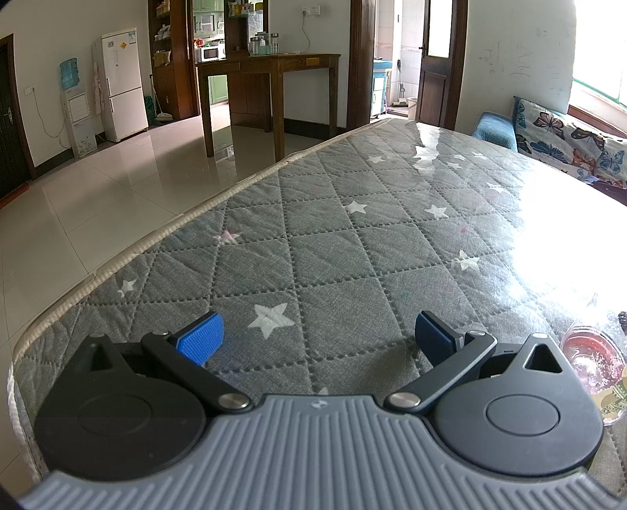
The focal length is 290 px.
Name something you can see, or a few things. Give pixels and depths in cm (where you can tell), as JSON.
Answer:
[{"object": "white fridge", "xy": [120, 84], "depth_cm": 238.3}, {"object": "small clear container", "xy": [593, 359]}, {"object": "dark wooden table", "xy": [278, 104], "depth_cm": 151.6}]

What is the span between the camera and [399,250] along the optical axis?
0.656 feet

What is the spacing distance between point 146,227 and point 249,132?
1.59 metres

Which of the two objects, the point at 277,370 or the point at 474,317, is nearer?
the point at 277,370

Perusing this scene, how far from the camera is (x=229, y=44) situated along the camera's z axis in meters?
2.28

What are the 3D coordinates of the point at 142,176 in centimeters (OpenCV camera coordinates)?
(-134.2, -53.9, 188.5)

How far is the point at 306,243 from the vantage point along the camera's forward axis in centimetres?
20.6

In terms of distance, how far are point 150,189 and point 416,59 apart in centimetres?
351.3

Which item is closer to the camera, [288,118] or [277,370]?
[277,370]

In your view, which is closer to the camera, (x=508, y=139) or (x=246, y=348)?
(x=246, y=348)

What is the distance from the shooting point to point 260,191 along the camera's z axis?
270mm

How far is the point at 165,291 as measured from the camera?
0.543ft

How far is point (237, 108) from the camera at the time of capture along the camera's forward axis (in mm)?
2657

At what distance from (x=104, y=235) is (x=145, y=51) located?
3.17 metres

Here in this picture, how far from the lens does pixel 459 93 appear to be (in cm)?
155.2

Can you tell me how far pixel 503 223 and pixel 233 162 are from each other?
202.0cm

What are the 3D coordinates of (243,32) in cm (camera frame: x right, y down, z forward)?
(-75.6, -213.0, 225.4)

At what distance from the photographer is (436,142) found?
1.350 ft
